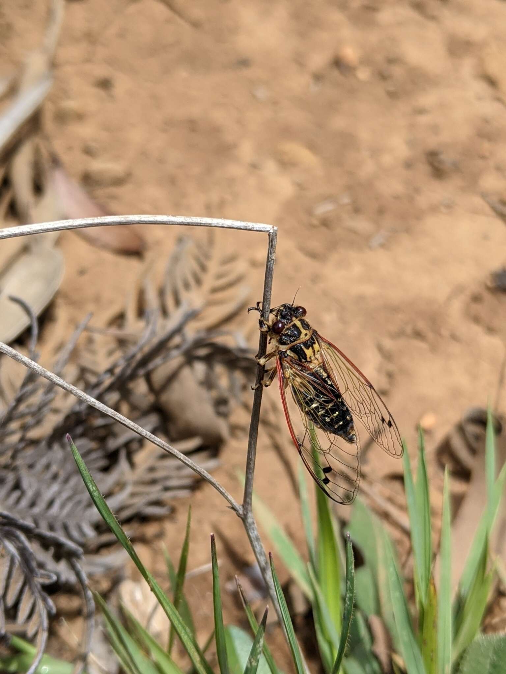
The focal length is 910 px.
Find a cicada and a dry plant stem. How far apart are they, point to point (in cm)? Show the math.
Cicada: at (325, 401), depth ~ 13.1 cm
Dry plant stem: at (253, 437), depth ~ 10.3 cm
Gap across the image ~ 1.1 cm
Depth gap = 13.1 - 10.3 = 2.8 cm
Distance = sqrt(gap across the image**2 + depth gap**2) = sqrt(1.1**2 + 2.8**2) = 3.0 cm
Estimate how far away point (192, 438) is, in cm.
16.7
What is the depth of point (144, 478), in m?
0.158
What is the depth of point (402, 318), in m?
0.192
